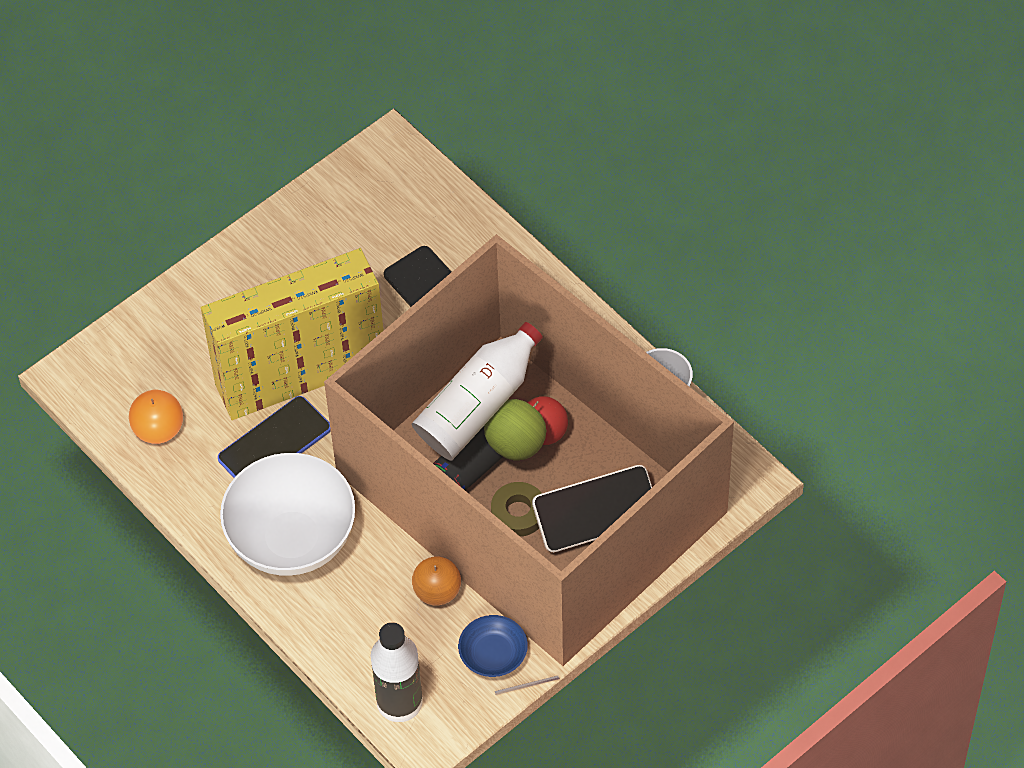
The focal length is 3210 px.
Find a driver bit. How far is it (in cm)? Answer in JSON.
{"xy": [526, 685], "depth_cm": 392.6}
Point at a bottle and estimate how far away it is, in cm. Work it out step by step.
Position in the image: (396, 674)
Edges: (373, 674), (419, 669)
Apparent size = sqrt((419 - 373)^2 + (674 - 669)^2) = 46 px
True size ≈ 5.5 cm
Distance from the camera = focal length * true size / apparent size = 3210 * 5.5 / 46 = 383.8 cm
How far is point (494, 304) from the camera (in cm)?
412.1
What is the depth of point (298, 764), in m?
4.62
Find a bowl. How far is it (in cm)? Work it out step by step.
Position in the image: (288, 513)
Edges: (242, 558), (333, 468)
Apparent size = sqrt((333 - 242)^2 + (558 - 468)^2) = 128 px
True size ≈ 16.1 cm
Distance from the camera = focal length * true size / apparent size = 3210 * 16.1 / 128 = 403.8 cm
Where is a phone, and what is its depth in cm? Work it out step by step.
Position in the image: (277, 435)
Edges: (230, 474), (317, 411)
Apparent size = sqrt((317 - 230)^2 + (474 - 411)^2) = 107 px
True size ≈ 14.2 cm
Distance from the camera = focal length * true size / apparent size = 3210 * 14.2 / 107 = 426.0 cm
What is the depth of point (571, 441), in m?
4.11
